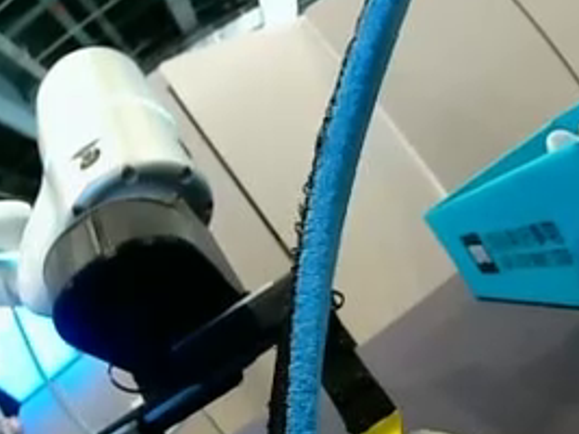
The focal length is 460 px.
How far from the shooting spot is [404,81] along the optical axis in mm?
1863

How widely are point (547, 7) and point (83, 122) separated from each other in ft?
6.520

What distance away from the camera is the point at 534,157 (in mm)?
628

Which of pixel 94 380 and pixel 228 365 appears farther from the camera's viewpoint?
pixel 94 380

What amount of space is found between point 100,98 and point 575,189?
1.088ft

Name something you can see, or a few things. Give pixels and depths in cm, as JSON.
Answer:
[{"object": "insole", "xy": [337, 189], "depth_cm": 8.2}]

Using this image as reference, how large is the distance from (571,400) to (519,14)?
1.908 m

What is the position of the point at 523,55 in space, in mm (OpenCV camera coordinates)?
(971, -722, 1676)

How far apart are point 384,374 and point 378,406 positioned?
433 millimetres

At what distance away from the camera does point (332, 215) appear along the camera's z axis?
8.2 centimetres

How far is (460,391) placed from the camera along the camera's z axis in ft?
1.232

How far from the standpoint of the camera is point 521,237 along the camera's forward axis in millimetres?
393

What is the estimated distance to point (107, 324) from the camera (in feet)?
0.558

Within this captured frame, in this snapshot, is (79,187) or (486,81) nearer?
(79,187)

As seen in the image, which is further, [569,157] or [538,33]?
[538,33]

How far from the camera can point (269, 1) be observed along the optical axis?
5.051 metres

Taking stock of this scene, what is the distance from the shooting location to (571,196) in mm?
291

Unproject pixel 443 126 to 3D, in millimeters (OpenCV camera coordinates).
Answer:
(642, -395, 1835)
